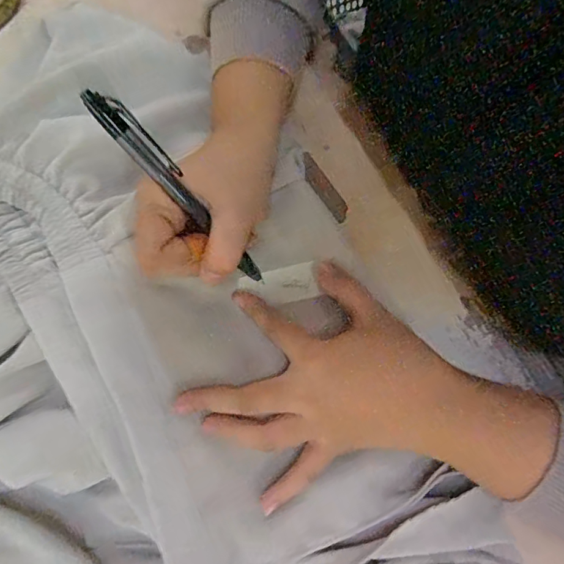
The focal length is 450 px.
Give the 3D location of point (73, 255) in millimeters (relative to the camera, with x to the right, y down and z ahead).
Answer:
(-136, -17, 291)

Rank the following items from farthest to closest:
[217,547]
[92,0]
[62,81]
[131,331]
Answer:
[92,0] → [62,81] → [131,331] → [217,547]

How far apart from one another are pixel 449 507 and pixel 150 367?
0.197 metres

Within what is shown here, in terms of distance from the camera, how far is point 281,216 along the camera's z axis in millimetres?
311

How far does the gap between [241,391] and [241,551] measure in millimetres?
89

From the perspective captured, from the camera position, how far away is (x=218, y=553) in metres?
0.253

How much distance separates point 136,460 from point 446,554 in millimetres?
188

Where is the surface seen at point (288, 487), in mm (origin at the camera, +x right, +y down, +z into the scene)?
(4, 121, 261)

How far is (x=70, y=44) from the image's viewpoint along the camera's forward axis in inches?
12.80

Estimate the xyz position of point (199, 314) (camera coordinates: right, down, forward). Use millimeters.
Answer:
(-54, 21, 291)

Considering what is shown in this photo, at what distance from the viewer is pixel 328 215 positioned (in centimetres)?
31.9

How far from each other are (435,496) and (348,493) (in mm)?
51

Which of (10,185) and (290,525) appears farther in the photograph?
(10,185)

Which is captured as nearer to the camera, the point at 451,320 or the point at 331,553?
the point at 331,553

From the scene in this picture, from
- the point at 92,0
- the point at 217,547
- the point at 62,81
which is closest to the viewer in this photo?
the point at 217,547

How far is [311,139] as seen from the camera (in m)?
0.320

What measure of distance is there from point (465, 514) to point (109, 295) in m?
0.252

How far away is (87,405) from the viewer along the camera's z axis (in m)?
0.267

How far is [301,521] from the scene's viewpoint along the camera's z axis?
10.14 inches

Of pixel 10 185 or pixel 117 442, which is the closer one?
pixel 117 442

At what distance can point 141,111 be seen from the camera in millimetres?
311

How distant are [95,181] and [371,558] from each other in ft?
0.960

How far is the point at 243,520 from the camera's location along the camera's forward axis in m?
0.257
